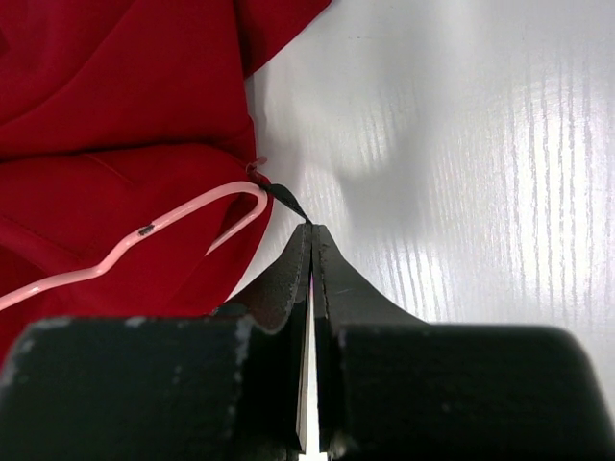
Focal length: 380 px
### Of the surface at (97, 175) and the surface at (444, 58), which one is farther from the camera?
That would be the surface at (97, 175).

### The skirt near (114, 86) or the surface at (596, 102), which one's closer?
That's the surface at (596, 102).

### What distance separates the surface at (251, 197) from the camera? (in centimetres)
Depth: 19.6 centimetres.

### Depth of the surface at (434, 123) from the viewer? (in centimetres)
Maybe 16.1 centimetres.

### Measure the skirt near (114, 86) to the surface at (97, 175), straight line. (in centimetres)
~4.5 centimetres

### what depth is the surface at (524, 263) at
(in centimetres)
Looks like 16.5 centimetres.

